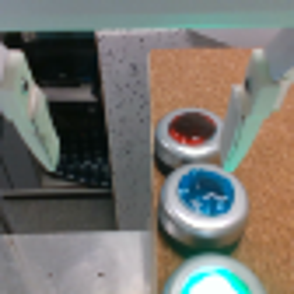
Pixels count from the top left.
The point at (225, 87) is 0.000m above the tabletop.
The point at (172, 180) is 0.041m above the tabletop.
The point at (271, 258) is 0.000m above the tabletop.
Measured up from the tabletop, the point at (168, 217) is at 0.031m.
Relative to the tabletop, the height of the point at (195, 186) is 0.044m.
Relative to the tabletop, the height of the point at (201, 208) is 0.041m.
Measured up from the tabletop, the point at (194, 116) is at 0.042m.
